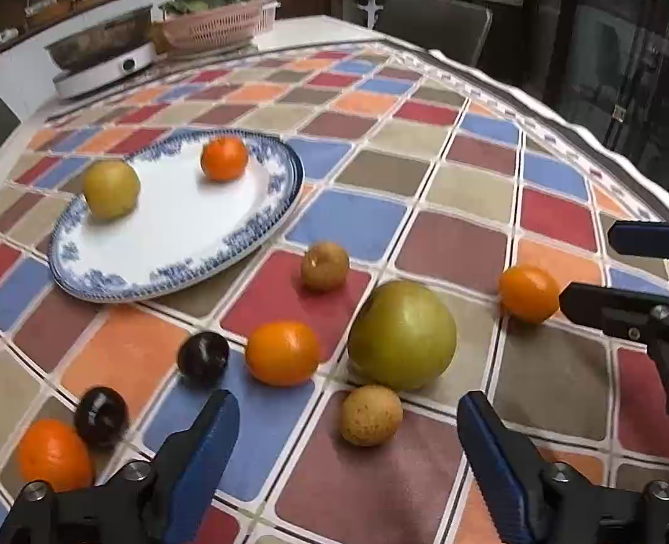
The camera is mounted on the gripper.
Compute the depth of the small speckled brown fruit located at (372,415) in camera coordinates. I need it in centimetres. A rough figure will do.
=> 14 cm.
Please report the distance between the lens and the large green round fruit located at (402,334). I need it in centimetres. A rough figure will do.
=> 15 cm.
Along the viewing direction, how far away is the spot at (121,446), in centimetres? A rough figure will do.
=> 15 cm.
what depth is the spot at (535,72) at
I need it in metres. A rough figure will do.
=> 1.32 m.
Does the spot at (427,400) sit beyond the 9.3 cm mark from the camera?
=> Yes.
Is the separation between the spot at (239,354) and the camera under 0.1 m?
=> No.
